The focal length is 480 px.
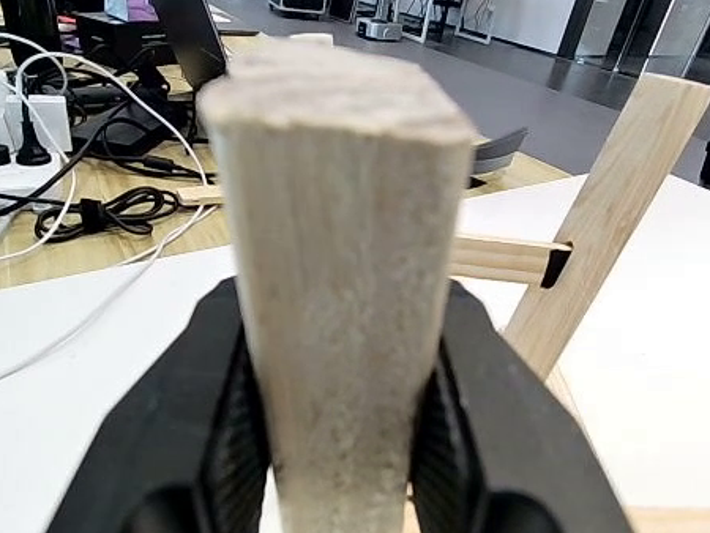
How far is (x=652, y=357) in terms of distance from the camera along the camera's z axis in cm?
42.5

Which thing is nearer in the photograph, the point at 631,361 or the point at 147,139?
the point at 631,361

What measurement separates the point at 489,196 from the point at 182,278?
45.4 cm

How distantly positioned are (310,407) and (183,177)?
1.968ft

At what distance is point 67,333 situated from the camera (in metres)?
0.358

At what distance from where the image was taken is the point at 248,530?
0.222 feet

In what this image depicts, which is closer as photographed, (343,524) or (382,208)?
(382,208)

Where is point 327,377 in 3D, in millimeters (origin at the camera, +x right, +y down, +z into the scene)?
(-4, 15, 64)

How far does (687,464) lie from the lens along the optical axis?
0.333 m

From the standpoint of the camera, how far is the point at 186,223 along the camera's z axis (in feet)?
1.683

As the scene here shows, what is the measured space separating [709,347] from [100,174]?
67.7 centimetres

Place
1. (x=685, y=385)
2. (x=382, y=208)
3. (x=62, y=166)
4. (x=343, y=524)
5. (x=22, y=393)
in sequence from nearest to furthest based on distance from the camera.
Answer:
(x=382, y=208)
(x=343, y=524)
(x=22, y=393)
(x=685, y=385)
(x=62, y=166)

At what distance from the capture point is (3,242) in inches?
17.67

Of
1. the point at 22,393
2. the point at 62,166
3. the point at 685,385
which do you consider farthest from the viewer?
the point at 62,166

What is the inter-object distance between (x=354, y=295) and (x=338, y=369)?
1.1 centimetres

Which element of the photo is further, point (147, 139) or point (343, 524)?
point (147, 139)

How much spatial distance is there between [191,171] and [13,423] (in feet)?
1.278

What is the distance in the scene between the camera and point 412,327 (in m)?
0.060

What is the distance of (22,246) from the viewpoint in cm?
44.7

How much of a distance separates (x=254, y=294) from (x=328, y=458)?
0.030 meters

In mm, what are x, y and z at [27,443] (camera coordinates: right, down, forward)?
(-195, 106, 280)

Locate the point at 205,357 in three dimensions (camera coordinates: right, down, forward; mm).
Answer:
(-20, 12, 64)

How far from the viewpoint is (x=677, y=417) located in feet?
1.211
